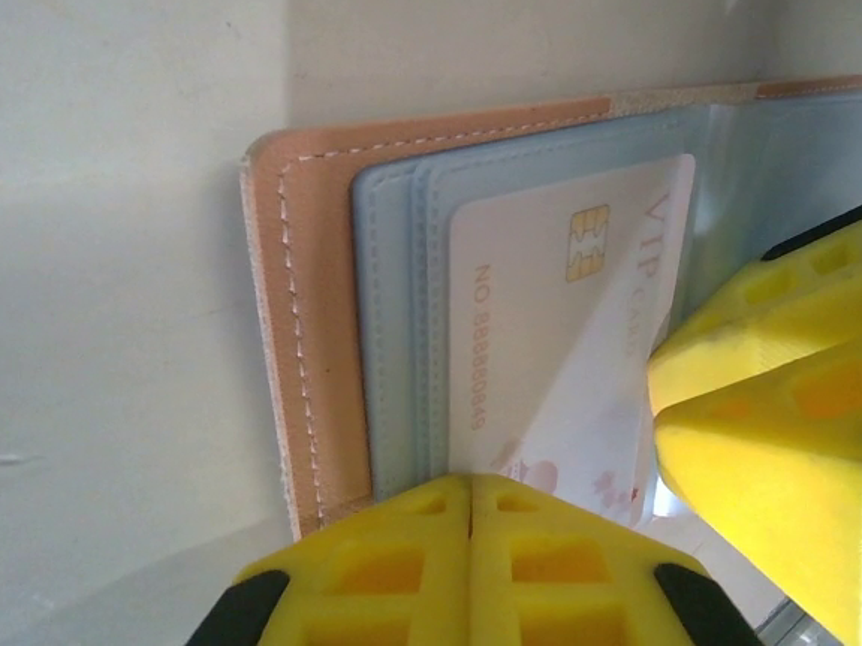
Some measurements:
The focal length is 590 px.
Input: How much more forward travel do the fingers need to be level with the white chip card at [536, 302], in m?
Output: 0.013 meters
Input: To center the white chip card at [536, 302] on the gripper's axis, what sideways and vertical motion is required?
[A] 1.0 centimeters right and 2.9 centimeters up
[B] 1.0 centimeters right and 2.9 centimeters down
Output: A
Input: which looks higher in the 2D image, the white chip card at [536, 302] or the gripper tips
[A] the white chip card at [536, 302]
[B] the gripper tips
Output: A
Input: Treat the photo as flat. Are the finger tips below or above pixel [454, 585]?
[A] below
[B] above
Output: B
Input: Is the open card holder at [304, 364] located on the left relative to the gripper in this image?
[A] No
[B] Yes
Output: B
